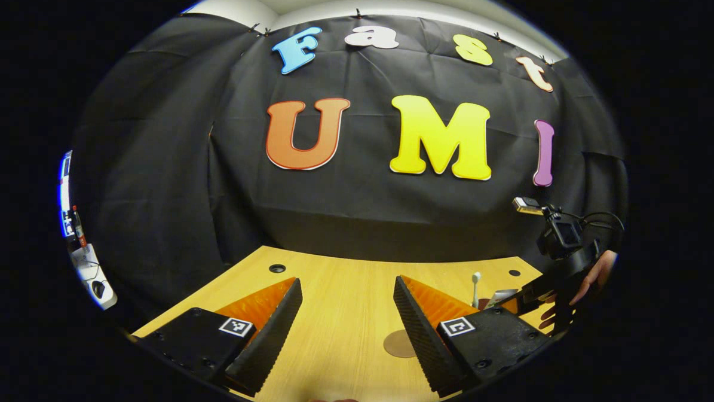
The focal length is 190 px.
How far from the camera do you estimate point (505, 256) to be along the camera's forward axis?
0.565m

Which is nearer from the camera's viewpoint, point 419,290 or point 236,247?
point 419,290

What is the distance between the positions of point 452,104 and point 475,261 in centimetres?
62.7

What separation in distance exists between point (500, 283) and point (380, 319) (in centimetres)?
38.3

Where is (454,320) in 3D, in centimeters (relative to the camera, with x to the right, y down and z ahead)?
(4.7, 6.4, 6.6)

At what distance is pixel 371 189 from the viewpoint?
1.852 feet

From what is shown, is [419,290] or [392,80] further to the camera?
[392,80]

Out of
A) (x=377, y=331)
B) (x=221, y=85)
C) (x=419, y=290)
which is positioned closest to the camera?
(x=419, y=290)

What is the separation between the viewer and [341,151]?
1.838 ft

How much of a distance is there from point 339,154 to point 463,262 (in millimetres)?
592

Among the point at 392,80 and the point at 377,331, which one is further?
the point at 392,80

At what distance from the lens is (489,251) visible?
1.856 feet

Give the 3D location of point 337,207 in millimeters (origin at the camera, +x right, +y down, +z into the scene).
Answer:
(-58, 23, 573)

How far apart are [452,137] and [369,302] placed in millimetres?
571

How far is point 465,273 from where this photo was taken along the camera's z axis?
1.617 feet

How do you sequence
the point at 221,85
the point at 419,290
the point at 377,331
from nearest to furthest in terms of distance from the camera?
the point at 419,290
the point at 377,331
the point at 221,85

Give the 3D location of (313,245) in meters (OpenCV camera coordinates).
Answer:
(-0.142, 0.167, 0.605)

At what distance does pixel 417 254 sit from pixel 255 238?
583 millimetres

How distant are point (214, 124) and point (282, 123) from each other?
0.967 ft

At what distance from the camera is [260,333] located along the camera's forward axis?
61 millimetres

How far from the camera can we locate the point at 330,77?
1.795ft

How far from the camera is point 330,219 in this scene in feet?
1.896

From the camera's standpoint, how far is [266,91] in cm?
55.4
